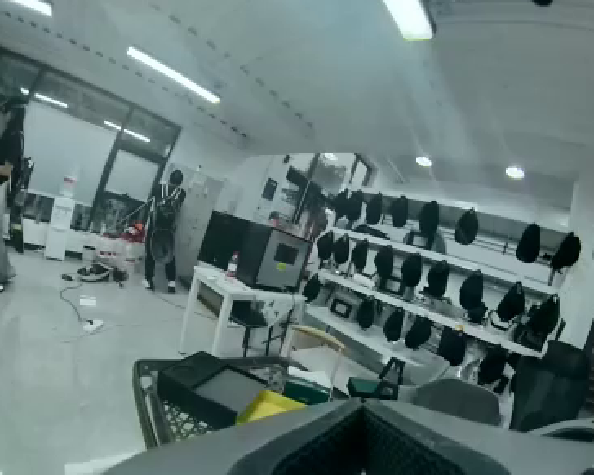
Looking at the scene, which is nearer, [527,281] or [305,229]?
[527,281]

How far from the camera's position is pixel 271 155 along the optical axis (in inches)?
217.34

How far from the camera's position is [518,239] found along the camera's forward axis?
1503mm

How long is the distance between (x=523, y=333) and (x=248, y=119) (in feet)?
14.521

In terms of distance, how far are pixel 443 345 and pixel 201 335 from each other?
2331 mm

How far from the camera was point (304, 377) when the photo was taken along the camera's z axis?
0.765 metres

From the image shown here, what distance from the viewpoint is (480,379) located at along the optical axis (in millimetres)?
1088

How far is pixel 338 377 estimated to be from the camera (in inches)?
76.97

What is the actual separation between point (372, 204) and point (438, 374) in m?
1.390

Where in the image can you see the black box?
(212, 394)

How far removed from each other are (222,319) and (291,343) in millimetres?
748

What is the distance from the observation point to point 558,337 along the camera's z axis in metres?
0.880

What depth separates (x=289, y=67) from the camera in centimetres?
246.1

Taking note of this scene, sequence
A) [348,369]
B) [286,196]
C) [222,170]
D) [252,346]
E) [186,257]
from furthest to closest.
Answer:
[286,196]
[222,170]
[186,257]
[252,346]
[348,369]

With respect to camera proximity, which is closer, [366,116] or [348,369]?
[348,369]

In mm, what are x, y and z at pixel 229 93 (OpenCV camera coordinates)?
(-986, -1990, 3341)

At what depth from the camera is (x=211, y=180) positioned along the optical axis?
450.5 cm

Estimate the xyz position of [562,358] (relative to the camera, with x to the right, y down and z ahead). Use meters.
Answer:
(1.323, 0.571, 0.688)
